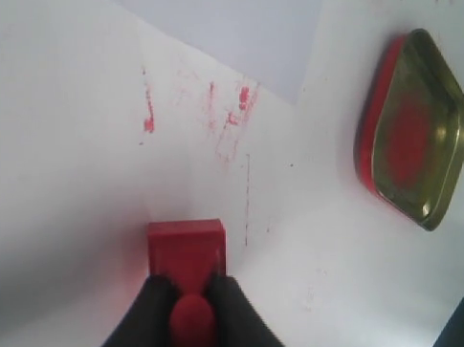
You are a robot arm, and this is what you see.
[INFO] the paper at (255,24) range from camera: 16 cm
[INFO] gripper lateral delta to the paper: right 2 cm
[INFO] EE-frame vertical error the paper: up 7 cm
